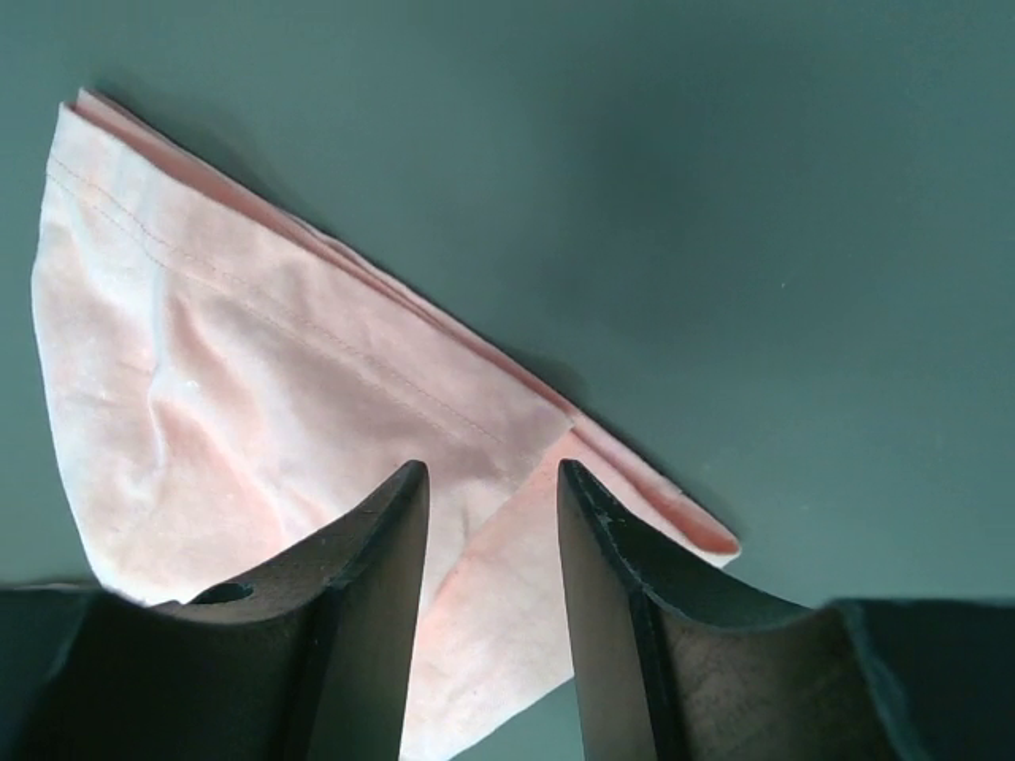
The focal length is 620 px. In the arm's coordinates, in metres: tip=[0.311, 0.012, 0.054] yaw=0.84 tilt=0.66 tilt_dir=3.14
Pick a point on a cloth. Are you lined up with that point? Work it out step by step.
Cloth: at (241, 373)
Going straight down, the gripper lands at: (554, 409)
Error right in the picture ≈ -0.095 m
Error up in the picture ≈ 0.003 m
Picture right, in the arm's axes = (cos(yaw), sin(yaw)) = (cos(0.84), sin(0.84)) = (0.667, 0.745)
Picture up, in the arm's axes = (-sin(yaw), cos(yaw)) = (-0.745, 0.667)
Move = error right * picture right + error up * picture up = -0.095 * (0.667, 0.745) + 0.003 * (-0.745, 0.667) = (-0.066, -0.069) m
New position = tip + move = (0.311, 0.012) + (-0.066, -0.069) = (0.245, -0.057) m
Length of the move = sqrt((-0.066)^2 + (-0.069)^2) = 0.095 m
Lined up (within 0.02 m)? 0.095 >= 0.02, so no
